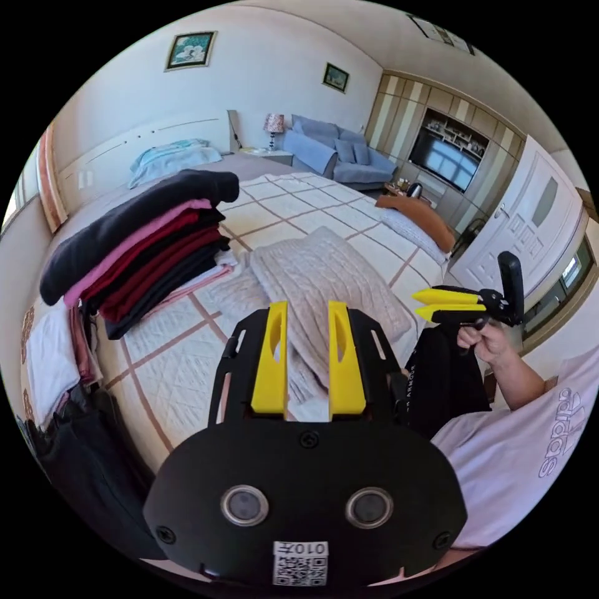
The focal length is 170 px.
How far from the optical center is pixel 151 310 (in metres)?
0.284

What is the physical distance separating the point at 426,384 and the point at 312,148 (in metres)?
2.280

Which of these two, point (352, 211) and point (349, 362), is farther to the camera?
point (352, 211)

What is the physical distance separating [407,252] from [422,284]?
0.511 ft

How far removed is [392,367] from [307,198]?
2.656 feet

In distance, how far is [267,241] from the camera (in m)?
0.464

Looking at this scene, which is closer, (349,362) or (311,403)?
(349,362)

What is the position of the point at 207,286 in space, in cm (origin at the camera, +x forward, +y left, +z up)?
(35.1, 21.0, 4.2)

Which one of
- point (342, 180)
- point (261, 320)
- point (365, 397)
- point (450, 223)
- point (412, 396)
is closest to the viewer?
point (365, 397)

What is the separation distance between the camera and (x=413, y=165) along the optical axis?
2302 millimetres

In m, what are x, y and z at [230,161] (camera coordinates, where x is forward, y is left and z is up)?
(1.078, 0.597, 1.181)

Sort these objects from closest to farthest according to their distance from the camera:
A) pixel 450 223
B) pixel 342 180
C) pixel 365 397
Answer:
pixel 365 397, pixel 342 180, pixel 450 223

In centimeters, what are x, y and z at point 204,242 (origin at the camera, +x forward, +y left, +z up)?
(28.8, 18.5, 11.8)

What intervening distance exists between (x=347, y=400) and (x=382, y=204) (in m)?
0.764

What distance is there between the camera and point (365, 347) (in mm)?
86

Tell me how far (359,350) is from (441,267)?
74.2 cm

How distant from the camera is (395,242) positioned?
582 mm

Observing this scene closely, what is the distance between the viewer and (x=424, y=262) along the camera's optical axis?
542 millimetres

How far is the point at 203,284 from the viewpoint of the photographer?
346 mm

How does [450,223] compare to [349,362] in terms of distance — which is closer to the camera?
[349,362]

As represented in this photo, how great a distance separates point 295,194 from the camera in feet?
2.317

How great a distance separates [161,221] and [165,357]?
0.227 metres

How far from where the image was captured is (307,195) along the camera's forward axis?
72.0 cm
